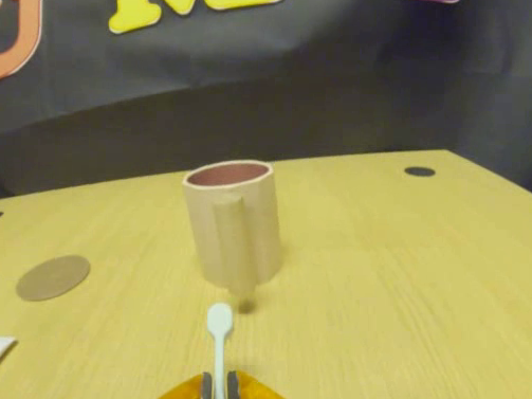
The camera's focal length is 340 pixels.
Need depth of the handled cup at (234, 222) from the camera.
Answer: 24.1 cm
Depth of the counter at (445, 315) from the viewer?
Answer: 21.5 cm
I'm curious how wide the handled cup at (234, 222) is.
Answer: 7.4 cm
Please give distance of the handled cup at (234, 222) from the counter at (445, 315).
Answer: 18.5 cm
